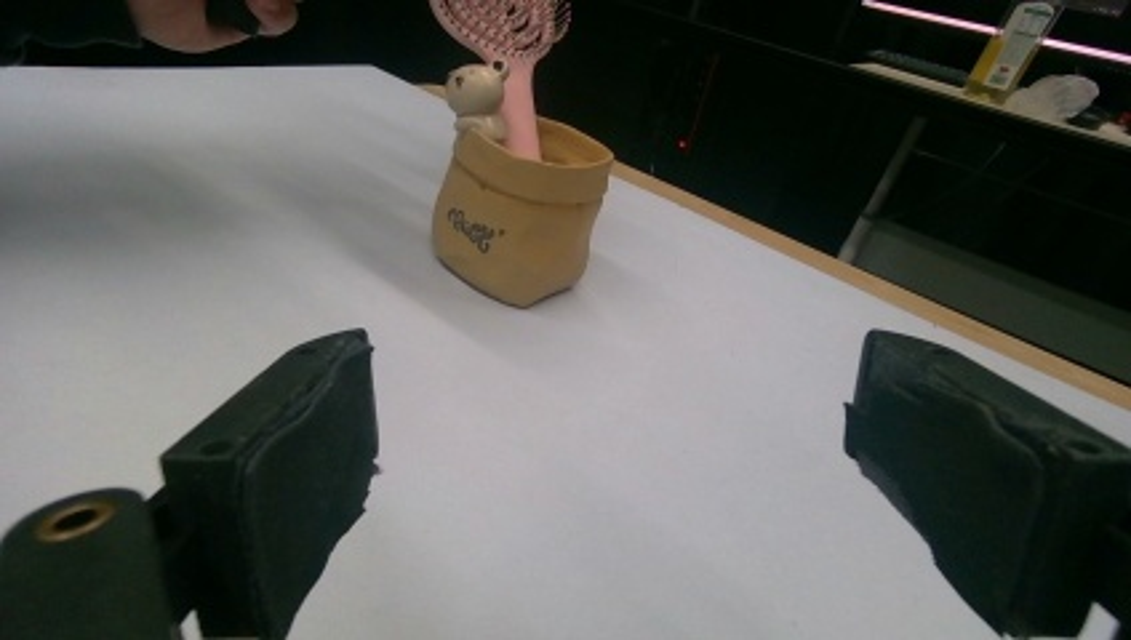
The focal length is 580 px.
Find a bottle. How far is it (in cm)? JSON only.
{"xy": [1025, 28], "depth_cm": 100.0}
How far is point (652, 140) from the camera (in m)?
1.859
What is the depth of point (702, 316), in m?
0.330
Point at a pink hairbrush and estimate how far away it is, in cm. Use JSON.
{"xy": [508, 30], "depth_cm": 29.8}
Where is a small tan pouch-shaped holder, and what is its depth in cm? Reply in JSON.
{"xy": [516, 209], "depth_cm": 26.7}
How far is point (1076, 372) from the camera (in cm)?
41.0
